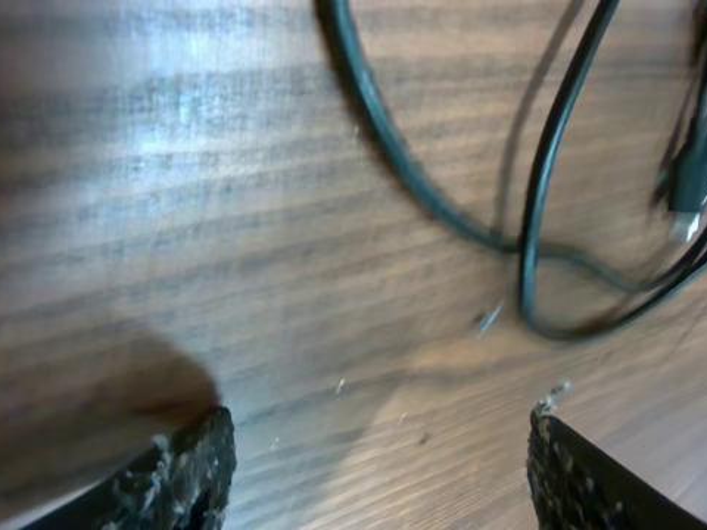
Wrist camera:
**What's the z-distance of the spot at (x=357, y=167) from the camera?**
It's roughly 10.1 cm from the lens.

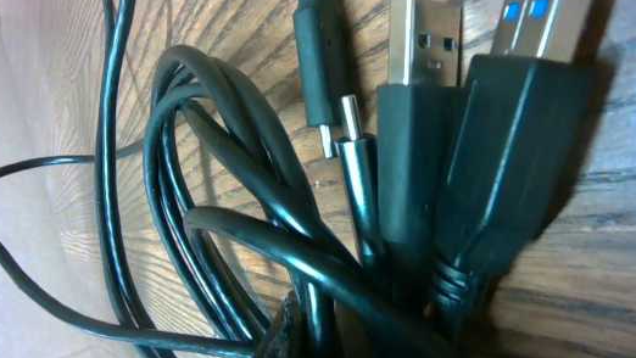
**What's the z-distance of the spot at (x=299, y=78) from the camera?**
It's roughly 9.8 cm from the lens.

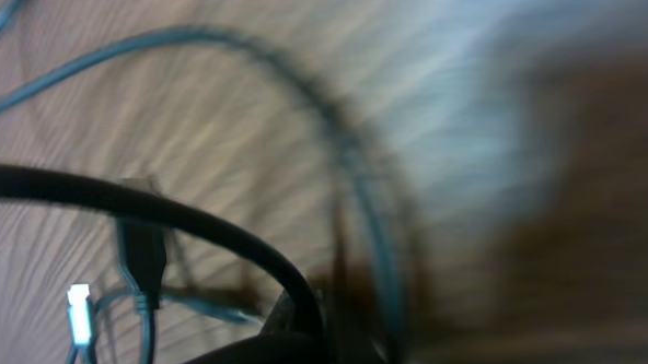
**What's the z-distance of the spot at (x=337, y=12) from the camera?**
It's roughly 8.0 cm from the lens.

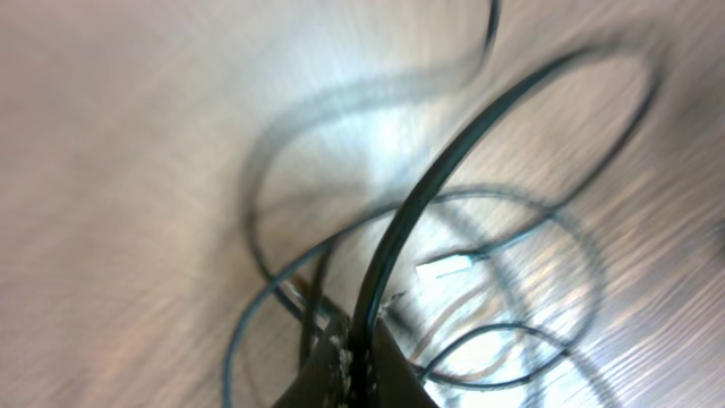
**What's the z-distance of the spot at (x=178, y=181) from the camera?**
It's roughly 19.8 cm from the lens.

